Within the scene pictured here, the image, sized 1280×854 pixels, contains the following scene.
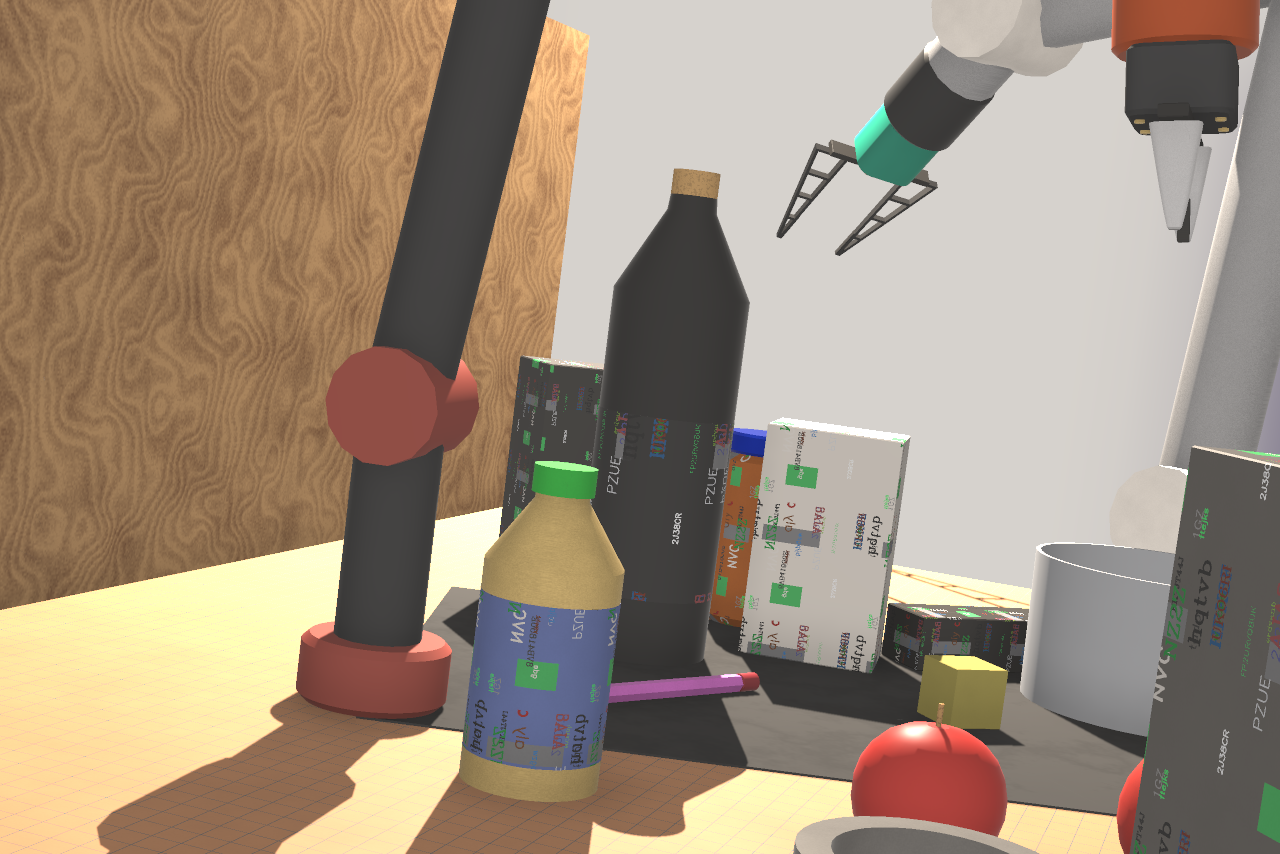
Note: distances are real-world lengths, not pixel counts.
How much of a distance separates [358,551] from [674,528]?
0.26 metres

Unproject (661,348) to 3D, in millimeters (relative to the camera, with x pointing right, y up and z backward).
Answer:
(13, 49, -1135)

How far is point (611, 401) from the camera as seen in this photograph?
115.6cm

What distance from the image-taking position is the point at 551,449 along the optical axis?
4.168 ft

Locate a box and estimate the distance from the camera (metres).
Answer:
(824, 544), 1.210 metres

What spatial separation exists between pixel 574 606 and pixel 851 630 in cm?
41.5

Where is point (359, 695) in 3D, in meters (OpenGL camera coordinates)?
(-0.144, -0.138, -0.939)

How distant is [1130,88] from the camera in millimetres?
844

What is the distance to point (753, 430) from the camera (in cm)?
133.9

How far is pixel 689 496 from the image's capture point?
114.7 cm

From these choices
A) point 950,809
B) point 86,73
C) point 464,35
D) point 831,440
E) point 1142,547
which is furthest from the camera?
point 1142,547

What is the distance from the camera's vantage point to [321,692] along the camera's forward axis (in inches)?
37.23

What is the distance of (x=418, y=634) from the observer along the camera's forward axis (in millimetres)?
970

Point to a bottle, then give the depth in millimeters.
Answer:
(670,423), 1138 millimeters

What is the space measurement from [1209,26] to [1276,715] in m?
0.34

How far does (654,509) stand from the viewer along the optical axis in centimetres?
114.3

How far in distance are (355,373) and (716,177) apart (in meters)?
0.32

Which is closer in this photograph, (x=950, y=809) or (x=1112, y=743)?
(x=950, y=809)

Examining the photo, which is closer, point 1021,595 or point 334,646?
point 334,646
